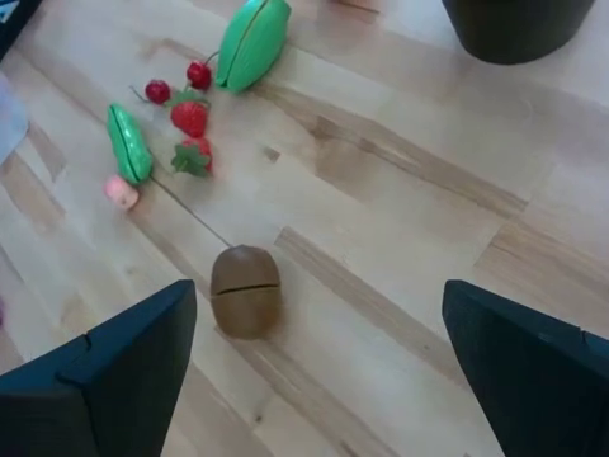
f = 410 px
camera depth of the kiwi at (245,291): 27.2 cm
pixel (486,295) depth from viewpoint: 9.7 cm
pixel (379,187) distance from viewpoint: 30.0 cm
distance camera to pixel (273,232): 32.5 cm
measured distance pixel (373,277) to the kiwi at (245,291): 8.7 cm
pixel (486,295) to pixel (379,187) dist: 20.8 cm
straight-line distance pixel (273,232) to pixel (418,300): 12.1 cm
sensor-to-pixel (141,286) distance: 36.4 cm
